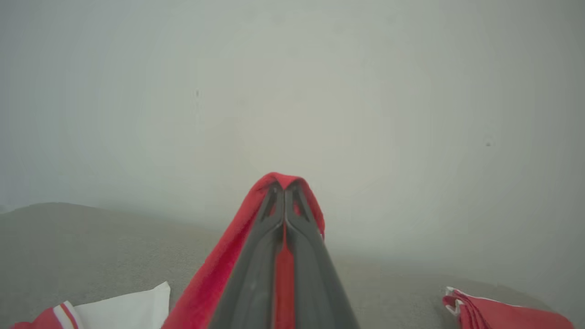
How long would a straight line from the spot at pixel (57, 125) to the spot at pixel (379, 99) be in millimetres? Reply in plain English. The segment joining the spot at pixel (57, 125) and the spot at pixel (379, 99) has a length of 860 mm.
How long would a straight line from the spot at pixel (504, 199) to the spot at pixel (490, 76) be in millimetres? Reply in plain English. The segment joining the spot at pixel (504, 199) and the spot at pixel (490, 76) has a length of 235 mm.
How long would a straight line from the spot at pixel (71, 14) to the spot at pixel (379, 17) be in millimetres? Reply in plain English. The segment joining the spot at pixel (71, 14) and the spot at pixel (379, 17) has a length of 692 mm.
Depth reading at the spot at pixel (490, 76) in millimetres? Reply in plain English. Seen from the camera, the spot at pixel (490, 76) lies at a depth of 360 mm.
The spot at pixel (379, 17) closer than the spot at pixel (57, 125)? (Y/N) Y
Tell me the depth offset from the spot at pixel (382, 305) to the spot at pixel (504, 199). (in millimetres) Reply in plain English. In this image, the spot at pixel (504, 199) is behind the spot at pixel (382, 305) by roughly 122 mm.
